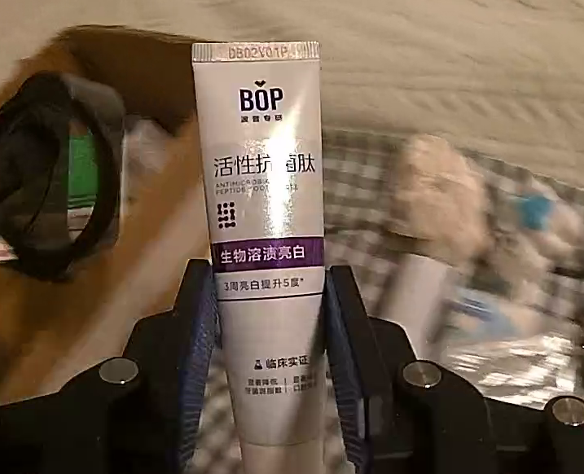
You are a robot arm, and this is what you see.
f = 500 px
Prompt: how much further is the silver blister pack at pixel 507,351 than the white toothpaste tube at pixel 266,237 from the cam
Response: 15.1 centimeters

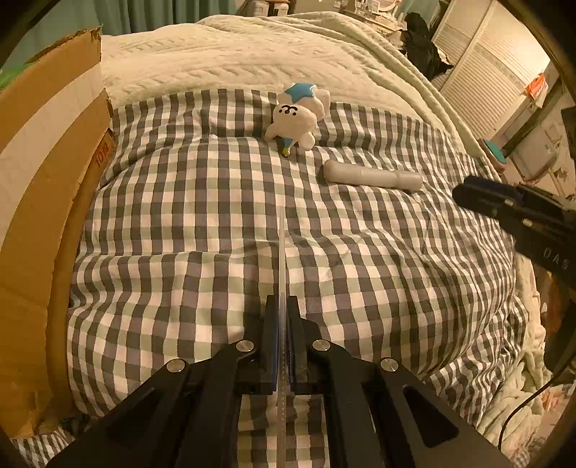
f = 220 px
Prompt: how much further is point 133,188 than the thin ruler at pixel 282,259 from the cam
Response: 2.1 centimeters

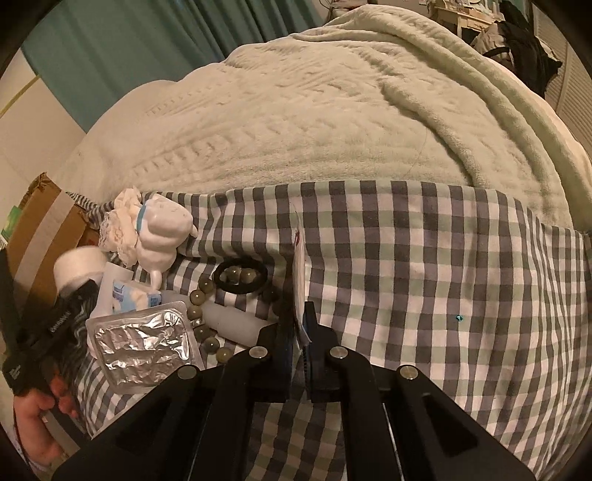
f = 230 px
Prompt: how much further is the fluffy blanket at pixel 333,111 than the blue tissue pack at pixel 126,296 from the cam
Response: 2.6 centimeters

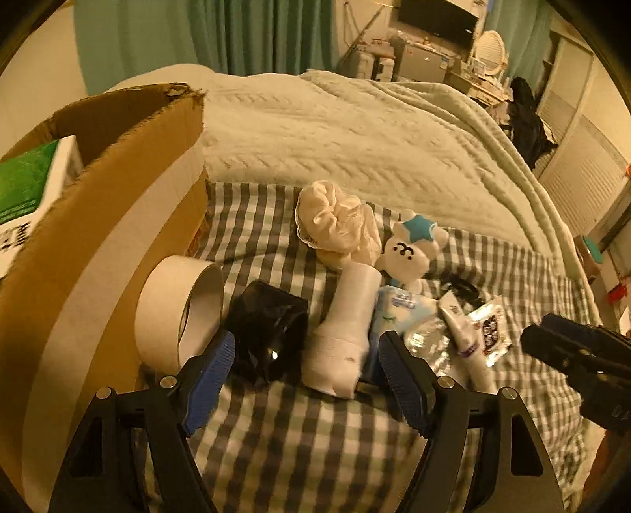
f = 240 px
Prompt: how much further is the plush toy at pixel 410,245 than the cardboard box at pixel 118,221 from the cam
Response: 10.6 centimeters

